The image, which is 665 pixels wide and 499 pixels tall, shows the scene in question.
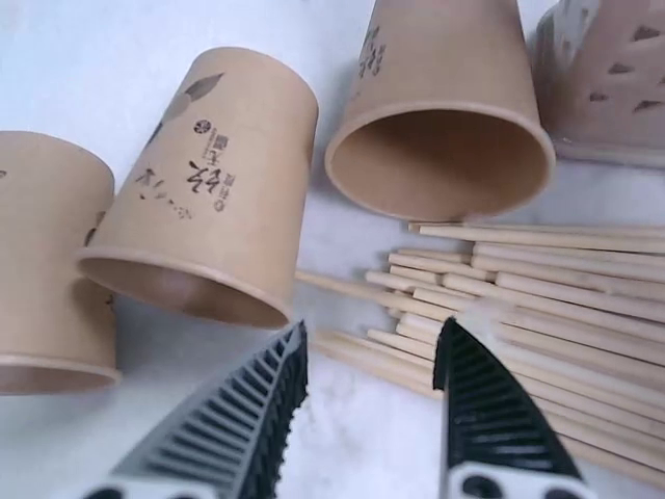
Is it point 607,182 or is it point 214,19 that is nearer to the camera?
point 607,182

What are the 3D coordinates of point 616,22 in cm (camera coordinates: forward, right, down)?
(12.5, 7.6, -6.1)

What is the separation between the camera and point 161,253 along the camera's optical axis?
12.8 centimetres

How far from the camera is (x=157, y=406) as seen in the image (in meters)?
0.192

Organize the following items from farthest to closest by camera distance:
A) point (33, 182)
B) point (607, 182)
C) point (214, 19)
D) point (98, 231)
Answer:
point (214, 19), point (607, 182), point (33, 182), point (98, 231)

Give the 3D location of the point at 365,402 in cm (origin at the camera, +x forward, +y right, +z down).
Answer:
(18.0, 1.2, 5.9)

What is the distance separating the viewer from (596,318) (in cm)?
16.8

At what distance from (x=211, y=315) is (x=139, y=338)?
0.113 ft

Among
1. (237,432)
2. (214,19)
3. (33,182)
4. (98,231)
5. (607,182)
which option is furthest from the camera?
(214,19)

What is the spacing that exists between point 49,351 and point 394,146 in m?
0.147

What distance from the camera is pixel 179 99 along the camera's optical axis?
0.533ft

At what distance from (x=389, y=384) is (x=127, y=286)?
0.107 metres

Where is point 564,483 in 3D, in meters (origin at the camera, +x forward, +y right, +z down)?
(0.073, 0.036, 0.037)

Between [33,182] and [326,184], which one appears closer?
[33,182]

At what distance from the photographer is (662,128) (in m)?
0.165

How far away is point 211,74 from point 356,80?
0.050 m

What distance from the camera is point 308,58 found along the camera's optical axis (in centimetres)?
22.3

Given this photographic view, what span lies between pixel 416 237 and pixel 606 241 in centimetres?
6.9

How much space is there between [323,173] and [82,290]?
105 mm

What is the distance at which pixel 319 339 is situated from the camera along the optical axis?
0.186 m

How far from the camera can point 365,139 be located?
0.626ft

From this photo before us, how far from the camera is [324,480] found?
0.175 metres

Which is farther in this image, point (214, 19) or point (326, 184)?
point (214, 19)
